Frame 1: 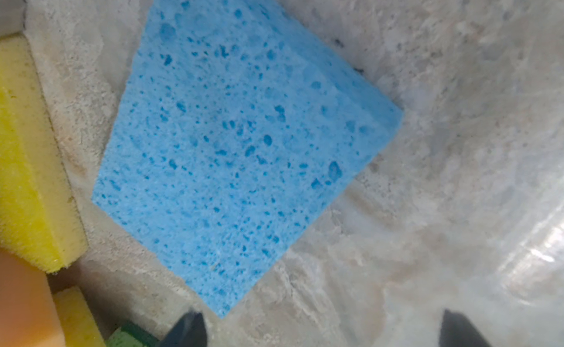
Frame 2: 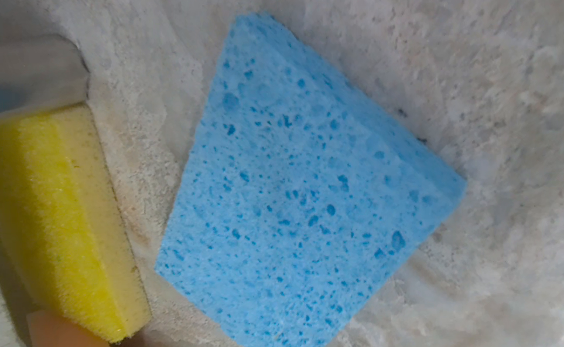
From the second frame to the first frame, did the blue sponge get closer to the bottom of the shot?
no
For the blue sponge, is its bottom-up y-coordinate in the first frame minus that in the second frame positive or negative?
positive
